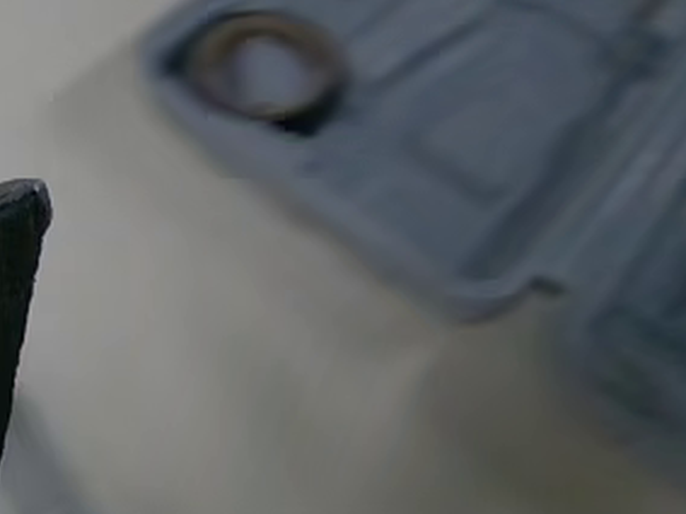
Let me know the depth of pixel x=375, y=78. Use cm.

26.8 centimetres

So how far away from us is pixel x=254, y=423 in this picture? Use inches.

8.7 inches

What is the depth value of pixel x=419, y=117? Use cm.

26.4 centimetres

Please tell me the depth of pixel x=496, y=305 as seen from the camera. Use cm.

23.0 centimetres

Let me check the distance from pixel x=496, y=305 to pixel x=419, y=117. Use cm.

6.2 centimetres

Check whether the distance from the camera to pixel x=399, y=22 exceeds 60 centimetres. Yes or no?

No

